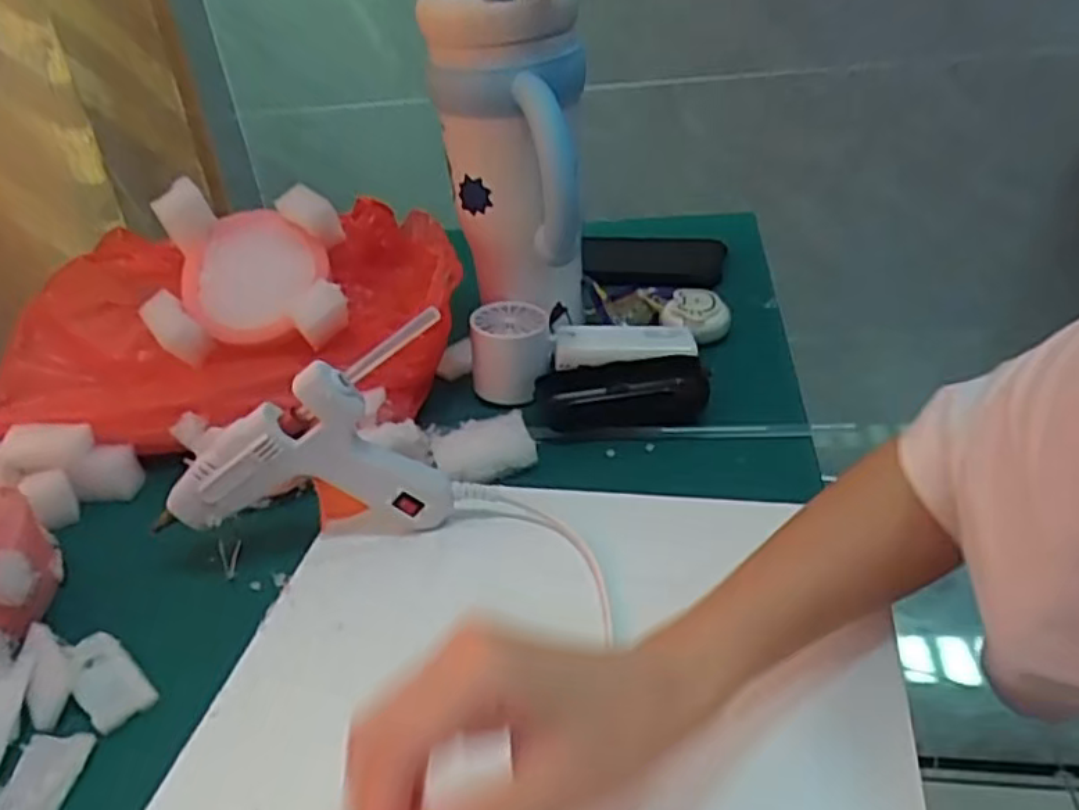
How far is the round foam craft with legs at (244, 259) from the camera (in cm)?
54.4
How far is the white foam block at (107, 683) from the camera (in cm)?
39.5
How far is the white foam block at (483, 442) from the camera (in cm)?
50.9
